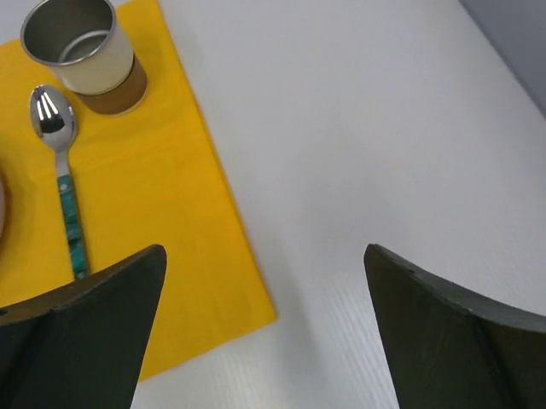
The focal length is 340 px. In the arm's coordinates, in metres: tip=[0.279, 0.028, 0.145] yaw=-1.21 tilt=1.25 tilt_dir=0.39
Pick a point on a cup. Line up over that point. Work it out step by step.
Cup: pixel (74, 37)
Going straight down, the gripper lands at: (278, 290)
Offset right in the picture: about -0.182 m
Offset up in the picture: about 0.217 m
Picture right, in the arm's axes = (cos(yaw), sin(yaw)) = (cos(-1.21), sin(-1.21)) = (0.353, -0.936)
Picture up, in the arm's axes = (-sin(yaw), cos(yaw)) = (0.936, 0.353)
Move = offset right * picture right + offset up * picture up = -0.182 * (0.353, -0.936) + 0.217 * (0.936, 0.353) = (0.139, 0.247) m
Target = tip + move = (0.279, 0.028) + (0.139, 0.247) = (0.418, 0.275) m
Distance to move = sqrt(0.139^2 + 0.247^2) = 0.283 m
Lined up already (within 0.02 m)? 0.283 >= 0.02, so no
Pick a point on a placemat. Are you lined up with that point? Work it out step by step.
Placemat: pixel (150, 181)
Going straight down, the gripper lands at: (278, 290)
Offset right in the picture: about -0.118 m
Offset up in the picture: about 0.099 m
Picture right, in the arm's axes = (cos(yaw), sin(yaw)) = (cos(-1.21), sin(-1.21)) = (0.353, -0.936)
Picture up, in the arm's axes = (-sin(yaw), cos(yaw)) = (0.936, 0.353)
Move = offset right * picture right + offset up * picture up = -0.118 * (0.353, -0.936) + 0.099 * (0.936, 0.353) = (0.051, 0.145) m
Target = tip + move = (0.279, 0.028) + (0.051, 0.145) = (0.330, 0.173) m
Distance to move = sqrt(0.051^2 + 0.145^2) = 0.154 m
Lined up (within 0.02 m)? 0.154 >= 0.02, so no
